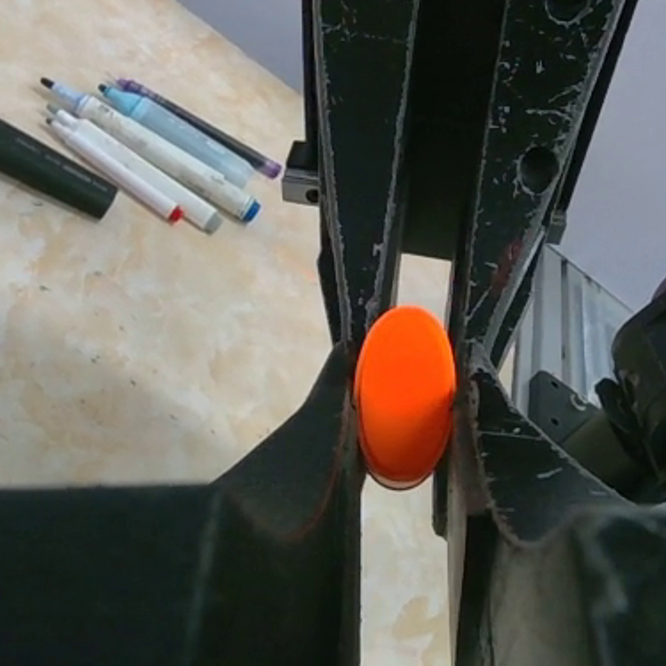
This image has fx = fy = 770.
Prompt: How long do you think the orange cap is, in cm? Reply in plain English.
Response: It measures roughly 2.7 centimetres.

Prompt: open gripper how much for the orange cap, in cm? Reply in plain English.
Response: Around 1.5 centimetres, I'd say.

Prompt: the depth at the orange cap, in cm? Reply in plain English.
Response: About 11.6 centimetres.

